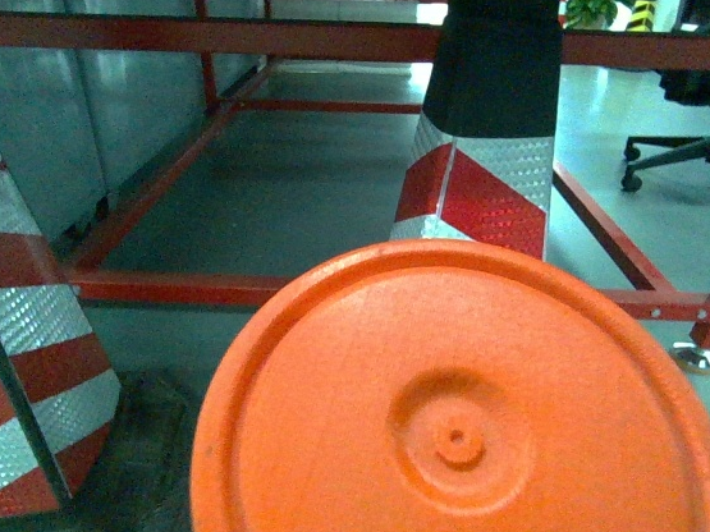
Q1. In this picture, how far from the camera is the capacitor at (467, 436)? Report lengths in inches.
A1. about 4 inches

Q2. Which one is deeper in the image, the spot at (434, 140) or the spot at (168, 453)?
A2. the spot at (168, 453)

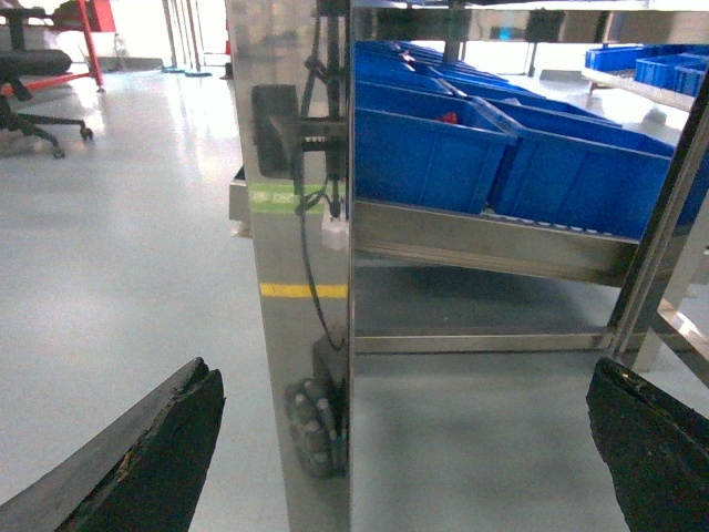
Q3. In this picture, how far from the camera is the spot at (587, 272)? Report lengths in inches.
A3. about 35 inches

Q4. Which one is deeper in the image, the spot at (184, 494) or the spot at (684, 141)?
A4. the spot at (684, 141)

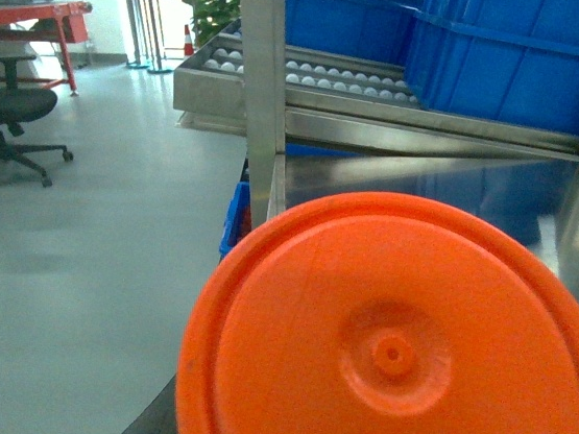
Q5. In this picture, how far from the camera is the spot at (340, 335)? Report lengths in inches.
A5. about 3 inches

